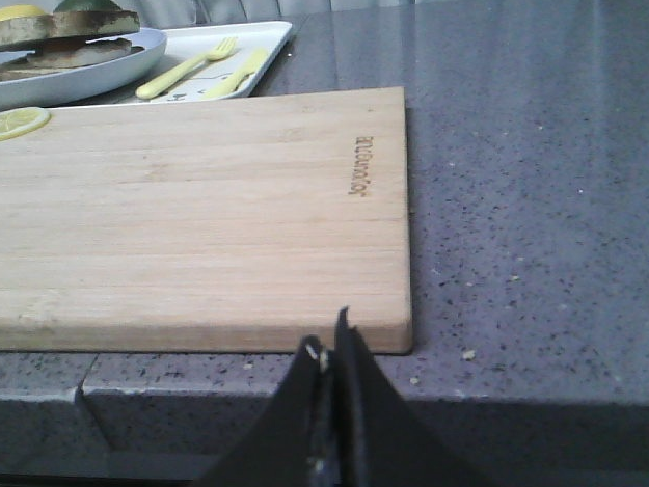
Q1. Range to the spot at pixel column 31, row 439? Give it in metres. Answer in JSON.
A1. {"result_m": 0.194}

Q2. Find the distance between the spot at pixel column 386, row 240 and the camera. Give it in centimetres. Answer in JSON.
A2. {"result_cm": 21.3}

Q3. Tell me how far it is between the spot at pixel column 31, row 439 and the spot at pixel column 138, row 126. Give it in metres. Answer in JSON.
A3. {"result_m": 0.224}

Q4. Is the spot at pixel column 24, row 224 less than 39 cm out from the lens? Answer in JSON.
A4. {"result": true}

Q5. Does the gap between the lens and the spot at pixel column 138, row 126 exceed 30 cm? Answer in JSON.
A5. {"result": true}

